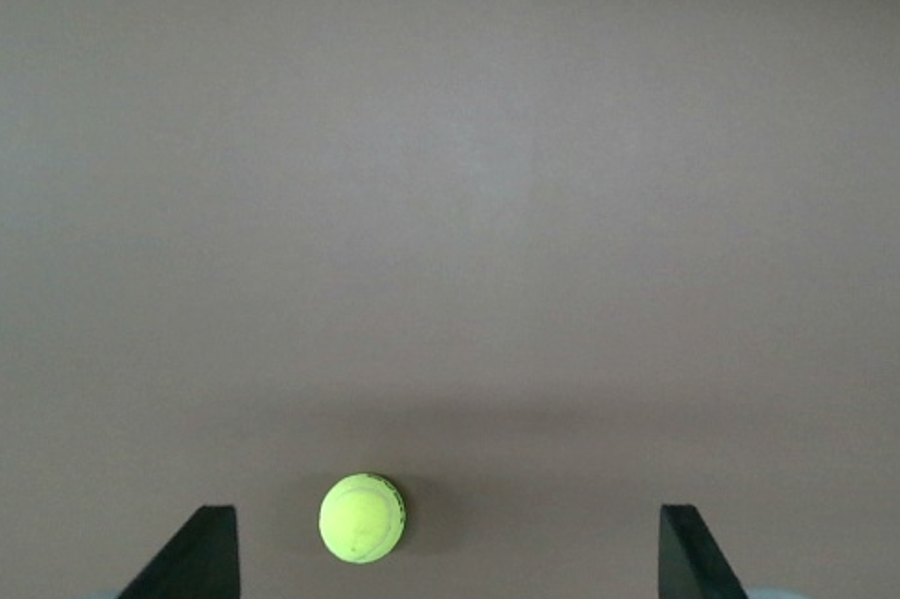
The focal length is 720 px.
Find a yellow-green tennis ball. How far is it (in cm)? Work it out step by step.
Position in the image: (362, 516)
Opposite edges: (362, 474), (362, 563)
Apparent span = 563 − 474 = 89 px
Physical span ≈ 6.5 cm
Distance from the camera = focal length × physical span ÷ apparent span = 720 × 6.5 ÷ 89 = 52.6 cm
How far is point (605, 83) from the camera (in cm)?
59.6
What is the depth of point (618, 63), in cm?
59.6
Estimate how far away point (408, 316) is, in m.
0.595
